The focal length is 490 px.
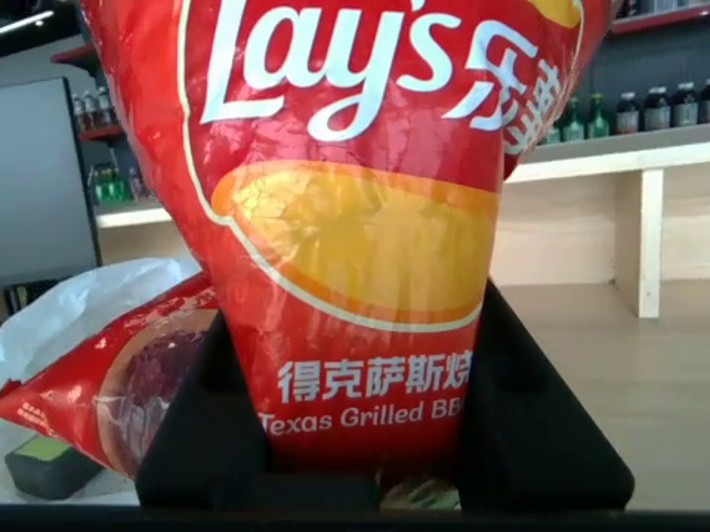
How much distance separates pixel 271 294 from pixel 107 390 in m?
0.047

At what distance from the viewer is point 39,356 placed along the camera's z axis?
1.251ft

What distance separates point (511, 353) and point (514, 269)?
60.8cm

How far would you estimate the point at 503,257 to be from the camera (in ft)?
2.177

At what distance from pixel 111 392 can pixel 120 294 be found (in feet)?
1.324

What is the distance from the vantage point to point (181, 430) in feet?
0.232

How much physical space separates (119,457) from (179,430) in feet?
0.103

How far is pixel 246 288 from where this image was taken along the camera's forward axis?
2.75 inches

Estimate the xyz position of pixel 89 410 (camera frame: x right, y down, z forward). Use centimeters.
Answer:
(-5.2, 2.8, 9.1)

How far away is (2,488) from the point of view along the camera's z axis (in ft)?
1.056

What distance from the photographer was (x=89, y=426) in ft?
0.298

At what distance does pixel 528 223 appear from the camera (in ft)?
2.107

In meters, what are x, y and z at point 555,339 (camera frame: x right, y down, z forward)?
(0.231, 0.086, 0.582)

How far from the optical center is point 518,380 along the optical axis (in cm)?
8.4

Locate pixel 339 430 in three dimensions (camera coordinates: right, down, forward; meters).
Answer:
(-0.003, 0.026, 0.076)

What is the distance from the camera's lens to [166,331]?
100mm
